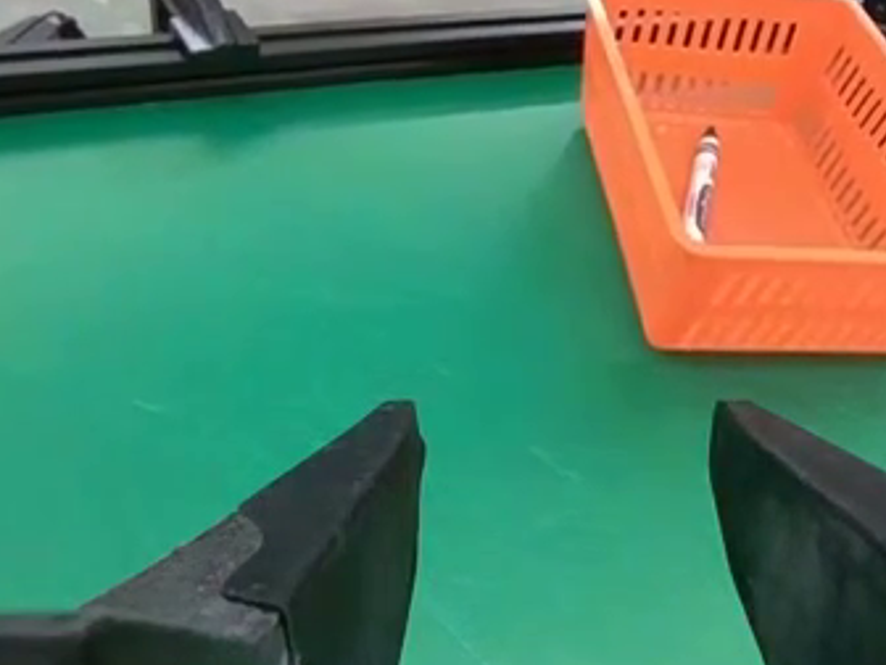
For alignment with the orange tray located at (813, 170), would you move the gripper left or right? right
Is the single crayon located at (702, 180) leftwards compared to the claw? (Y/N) N
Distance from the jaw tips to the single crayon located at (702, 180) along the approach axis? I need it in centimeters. about 21.5 cm
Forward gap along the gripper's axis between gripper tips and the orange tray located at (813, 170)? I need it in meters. about 0.237 m
